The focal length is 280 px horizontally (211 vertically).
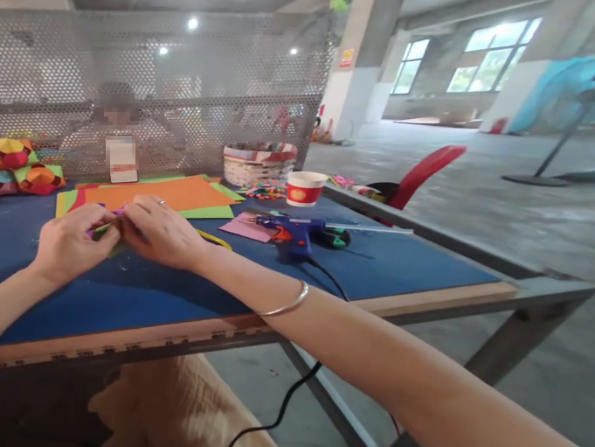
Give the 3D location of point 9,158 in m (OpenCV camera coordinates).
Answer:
(-0.573, -0.173, 0.390)

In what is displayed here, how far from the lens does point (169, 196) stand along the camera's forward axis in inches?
21.77

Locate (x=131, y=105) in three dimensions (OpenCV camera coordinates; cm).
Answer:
(-67.5, -70.2, 102.7)

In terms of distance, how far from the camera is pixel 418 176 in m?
1.42

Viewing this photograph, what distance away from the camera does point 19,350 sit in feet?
0.62

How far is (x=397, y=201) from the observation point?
1418mm

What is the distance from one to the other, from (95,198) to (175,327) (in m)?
0.42

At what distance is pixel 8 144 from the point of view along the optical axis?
1.241 ft

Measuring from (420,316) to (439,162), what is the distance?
1.16m

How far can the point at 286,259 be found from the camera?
422 mm

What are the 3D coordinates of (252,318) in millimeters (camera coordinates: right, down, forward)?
(-44, 128, 309)

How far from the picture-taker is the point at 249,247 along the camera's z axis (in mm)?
438

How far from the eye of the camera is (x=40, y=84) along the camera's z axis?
3.92m

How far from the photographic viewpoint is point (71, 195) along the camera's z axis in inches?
19.17

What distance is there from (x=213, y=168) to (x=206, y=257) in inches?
23.79
